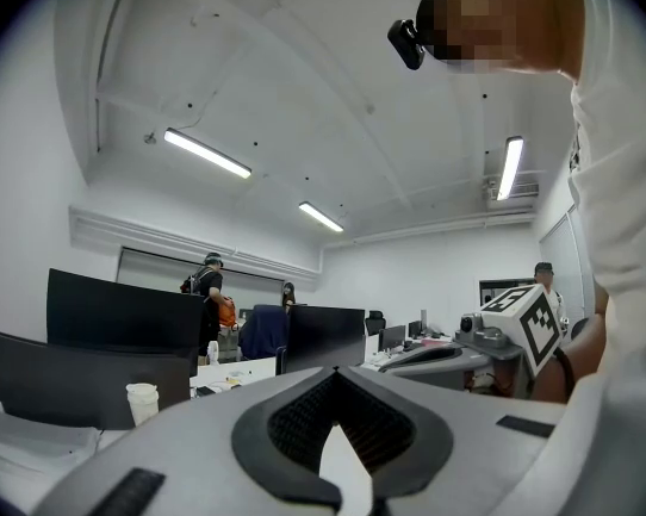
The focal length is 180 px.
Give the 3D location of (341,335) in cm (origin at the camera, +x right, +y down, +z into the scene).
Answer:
(9.4, 40.3, 87.5)

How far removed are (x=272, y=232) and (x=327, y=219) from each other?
1.43m

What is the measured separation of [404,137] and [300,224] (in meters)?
3.11

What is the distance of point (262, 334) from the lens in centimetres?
143.2

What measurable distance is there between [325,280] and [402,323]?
221.3 centimetres

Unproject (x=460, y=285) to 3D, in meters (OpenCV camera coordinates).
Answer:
(2.597, 0.479, 2.832)

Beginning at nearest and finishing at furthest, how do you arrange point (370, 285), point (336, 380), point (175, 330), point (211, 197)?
point (336, 380), point (175, 330), point (211, 197), point (370, 285)

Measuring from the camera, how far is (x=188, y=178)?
290.4 cm

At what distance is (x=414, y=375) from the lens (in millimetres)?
127

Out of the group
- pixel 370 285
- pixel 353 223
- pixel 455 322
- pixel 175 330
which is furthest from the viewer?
pixel 353 223

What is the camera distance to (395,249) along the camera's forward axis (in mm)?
3841

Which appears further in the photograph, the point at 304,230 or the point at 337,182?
the point at 304,230

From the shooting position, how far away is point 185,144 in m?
1.69

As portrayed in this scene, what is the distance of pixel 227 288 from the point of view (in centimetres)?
362.9

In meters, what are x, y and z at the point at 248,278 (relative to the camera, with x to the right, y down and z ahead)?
(-1.751, 0.458, 4.052)

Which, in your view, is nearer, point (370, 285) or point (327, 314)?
point (327, 314)

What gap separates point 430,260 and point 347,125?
2868 millimetres

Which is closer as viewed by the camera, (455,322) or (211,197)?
(455,322)

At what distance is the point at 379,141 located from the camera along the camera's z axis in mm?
2332

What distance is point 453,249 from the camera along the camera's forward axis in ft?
10.14

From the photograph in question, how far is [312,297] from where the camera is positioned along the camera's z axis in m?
4.82

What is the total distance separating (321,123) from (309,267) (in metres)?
3.30

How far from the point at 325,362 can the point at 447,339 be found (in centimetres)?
264.7
